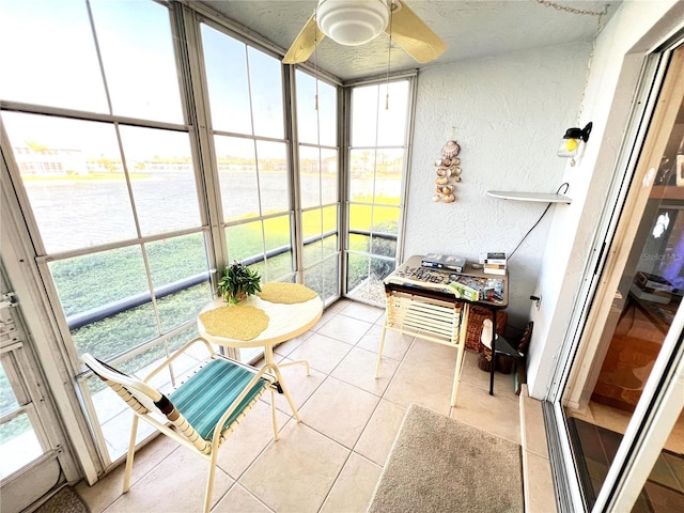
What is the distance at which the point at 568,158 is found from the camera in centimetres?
198

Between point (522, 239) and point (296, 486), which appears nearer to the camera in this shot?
point (296, 486)

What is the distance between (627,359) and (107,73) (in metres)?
2.93

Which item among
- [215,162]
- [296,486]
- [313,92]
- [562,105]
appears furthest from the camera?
[313,92]

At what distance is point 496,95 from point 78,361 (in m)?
3.21

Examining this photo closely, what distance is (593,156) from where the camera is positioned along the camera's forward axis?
1379 mm

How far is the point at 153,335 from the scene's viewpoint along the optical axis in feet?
5.02

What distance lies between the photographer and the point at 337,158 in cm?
289

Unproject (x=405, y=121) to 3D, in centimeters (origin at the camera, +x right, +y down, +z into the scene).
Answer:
(61, -131, 255)

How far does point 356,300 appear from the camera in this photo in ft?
11.0

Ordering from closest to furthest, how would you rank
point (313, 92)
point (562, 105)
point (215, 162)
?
1. point (215, 162)
2. point (562, 105)
3. point (313, 92)

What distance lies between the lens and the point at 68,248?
116 cm

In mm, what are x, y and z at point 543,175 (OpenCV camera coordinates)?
(1615, -647, 2113)

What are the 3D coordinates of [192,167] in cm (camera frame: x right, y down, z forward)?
(-89, -53, 158)

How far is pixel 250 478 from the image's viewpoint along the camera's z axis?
4.61 feet

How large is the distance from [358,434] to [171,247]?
1602 mm

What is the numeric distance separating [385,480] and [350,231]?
2.33 metres

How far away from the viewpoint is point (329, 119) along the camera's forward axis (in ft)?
8.82

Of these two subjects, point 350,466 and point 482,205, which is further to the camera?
point 482,205

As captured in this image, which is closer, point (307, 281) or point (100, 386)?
point (100, 386)

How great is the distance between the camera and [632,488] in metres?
0.89

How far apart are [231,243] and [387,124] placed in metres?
1.91

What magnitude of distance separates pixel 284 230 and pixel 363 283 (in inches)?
53.8
